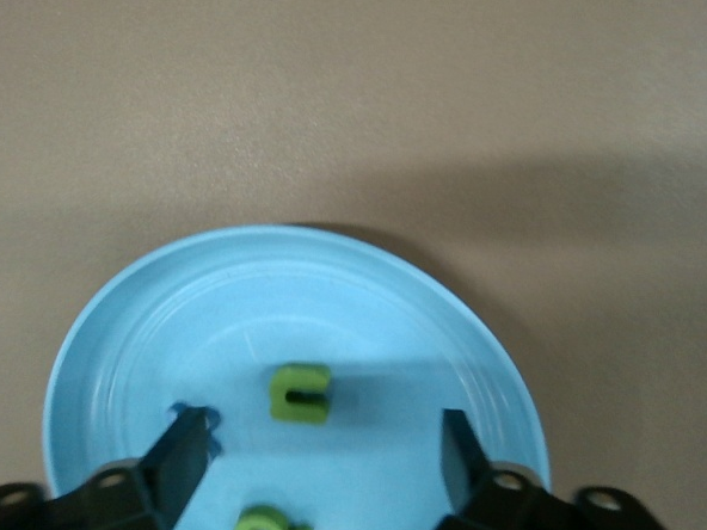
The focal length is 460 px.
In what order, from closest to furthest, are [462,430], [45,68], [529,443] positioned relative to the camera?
[462,430]
[529,443]
[45,68]

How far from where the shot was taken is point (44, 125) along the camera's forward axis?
19.2 centimetres

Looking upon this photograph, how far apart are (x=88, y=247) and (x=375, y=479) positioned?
6.27 inches

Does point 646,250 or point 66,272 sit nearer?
point 646,250

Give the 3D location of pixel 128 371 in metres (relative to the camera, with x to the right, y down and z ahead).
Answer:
(-0.098, 0.047, 0.200)

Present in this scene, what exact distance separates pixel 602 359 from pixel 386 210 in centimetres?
10.3

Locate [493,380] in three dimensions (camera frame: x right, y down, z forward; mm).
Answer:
(51, 42, 169)

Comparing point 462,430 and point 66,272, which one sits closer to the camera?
point 462,430

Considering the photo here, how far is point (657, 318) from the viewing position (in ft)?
0.574

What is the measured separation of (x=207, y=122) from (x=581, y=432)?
0.643 feet

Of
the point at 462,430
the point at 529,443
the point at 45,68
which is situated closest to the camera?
the point at 462,430

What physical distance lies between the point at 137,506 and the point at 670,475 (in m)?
0.198

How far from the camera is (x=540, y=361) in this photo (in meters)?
0.184

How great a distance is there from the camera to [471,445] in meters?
0.127

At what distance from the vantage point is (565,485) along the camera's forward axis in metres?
0.192

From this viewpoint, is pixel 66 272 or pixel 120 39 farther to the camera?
pixel 66 272

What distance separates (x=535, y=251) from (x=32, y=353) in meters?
0.227

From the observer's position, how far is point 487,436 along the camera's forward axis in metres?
0.181

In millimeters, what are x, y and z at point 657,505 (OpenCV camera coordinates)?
(125, 99, 188)

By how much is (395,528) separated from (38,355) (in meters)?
0.180

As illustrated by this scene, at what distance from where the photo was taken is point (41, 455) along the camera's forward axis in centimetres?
22.4

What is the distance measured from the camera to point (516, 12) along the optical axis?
0.162 meters

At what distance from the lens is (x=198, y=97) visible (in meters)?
0.182
